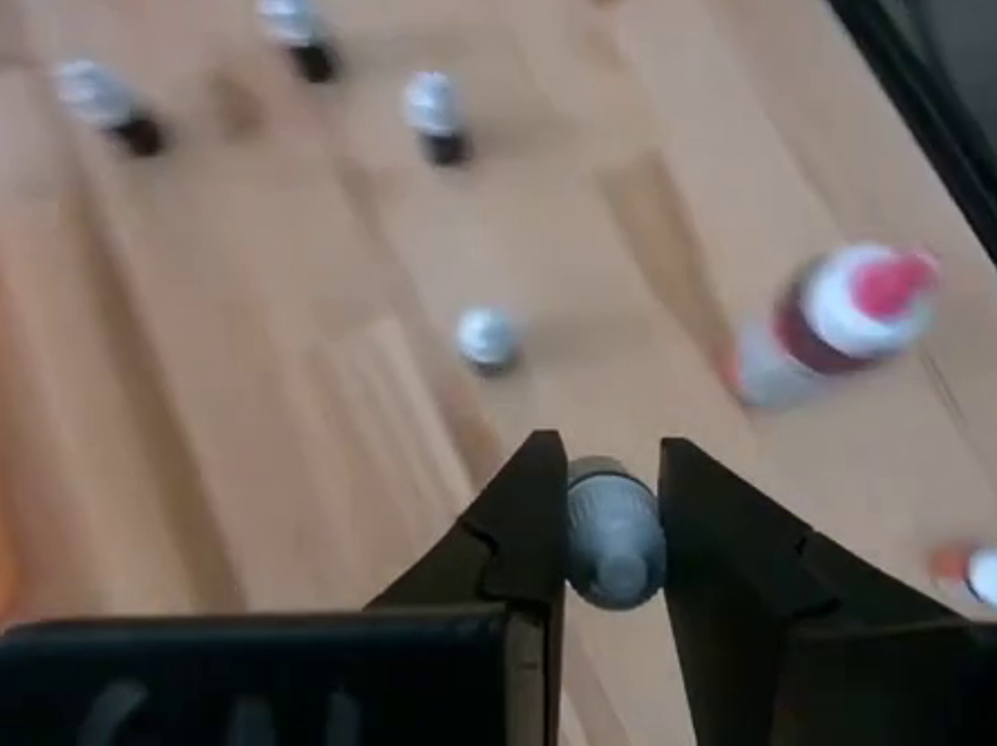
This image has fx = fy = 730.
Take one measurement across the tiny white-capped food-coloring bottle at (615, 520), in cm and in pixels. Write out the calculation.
Actual size ≈ 2.1 cm
Opposite edges: (615, 461), (615, 610)
Apparent size = 610 - 461 = 149 px
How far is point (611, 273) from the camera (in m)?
0.293
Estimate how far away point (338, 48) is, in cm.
30.9
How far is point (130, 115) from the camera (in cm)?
27.2
